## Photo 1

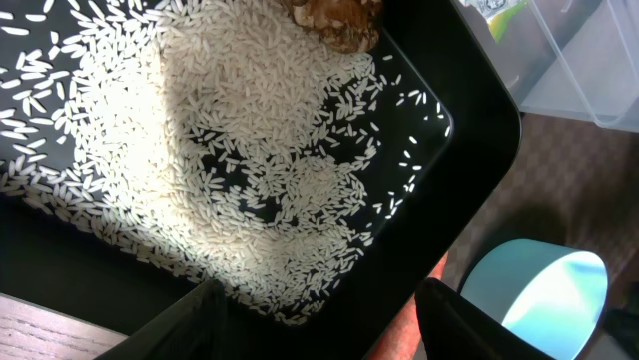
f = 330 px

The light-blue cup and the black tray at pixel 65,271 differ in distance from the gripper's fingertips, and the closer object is the black tray.
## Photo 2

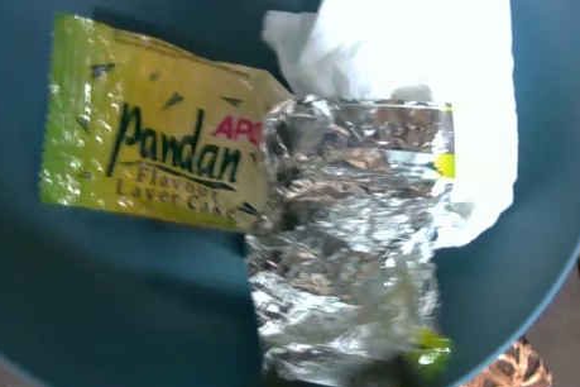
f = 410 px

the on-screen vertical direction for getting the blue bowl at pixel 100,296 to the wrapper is up
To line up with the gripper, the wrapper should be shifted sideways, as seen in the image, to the right.
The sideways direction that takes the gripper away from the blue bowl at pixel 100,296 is right.
